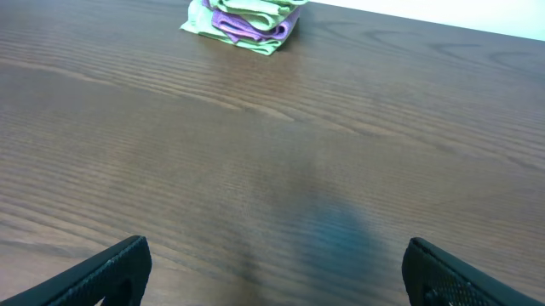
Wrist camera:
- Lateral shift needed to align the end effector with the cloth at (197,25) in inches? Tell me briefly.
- Around 4.6 in to the left.
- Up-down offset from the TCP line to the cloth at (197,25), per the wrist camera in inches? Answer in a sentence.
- I'd say 2.5 in up.
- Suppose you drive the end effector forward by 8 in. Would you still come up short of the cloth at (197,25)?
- yes
